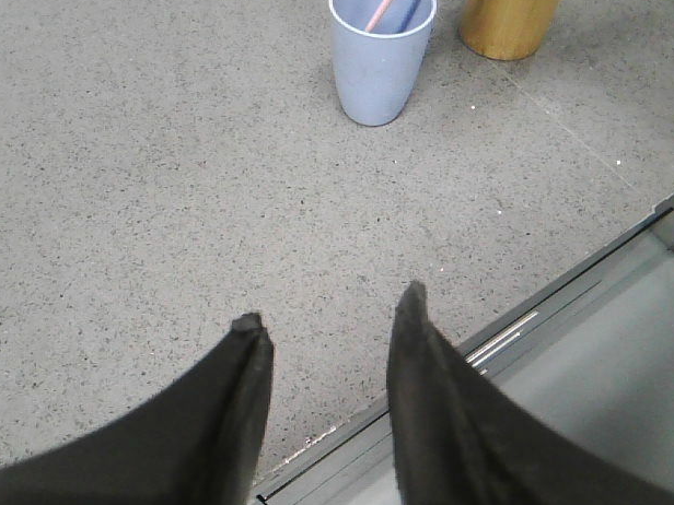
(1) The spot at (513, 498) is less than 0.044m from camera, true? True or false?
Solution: false
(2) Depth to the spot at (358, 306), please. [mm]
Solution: Roughly 382mm.
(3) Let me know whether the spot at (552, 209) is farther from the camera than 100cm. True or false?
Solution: false
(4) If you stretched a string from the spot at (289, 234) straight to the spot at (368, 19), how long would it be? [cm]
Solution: I get 19cm.
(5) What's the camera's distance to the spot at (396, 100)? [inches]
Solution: The spot at (396, 100) sits about 17in away.
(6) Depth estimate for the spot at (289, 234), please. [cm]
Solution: 41cm.
